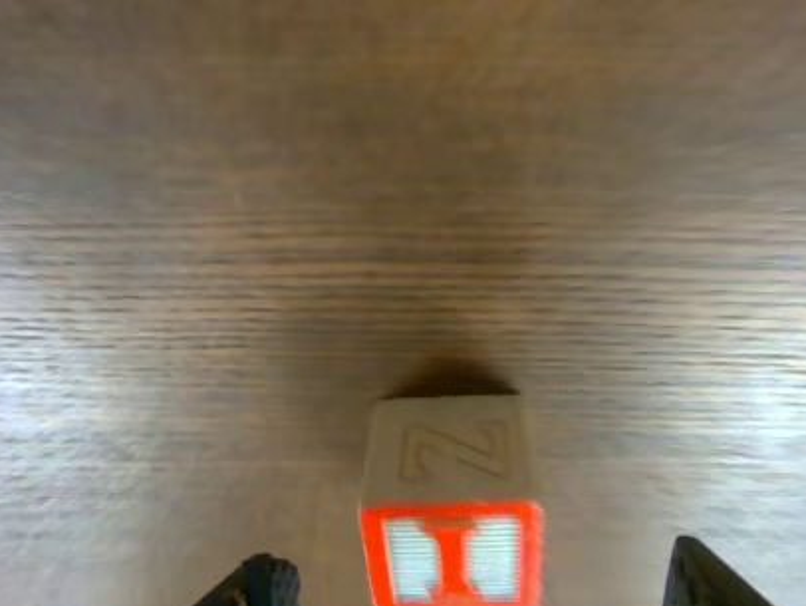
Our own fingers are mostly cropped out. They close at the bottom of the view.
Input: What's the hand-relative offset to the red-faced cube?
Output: Left by 1 mm, up by 2 mm, forward by 14 mm.
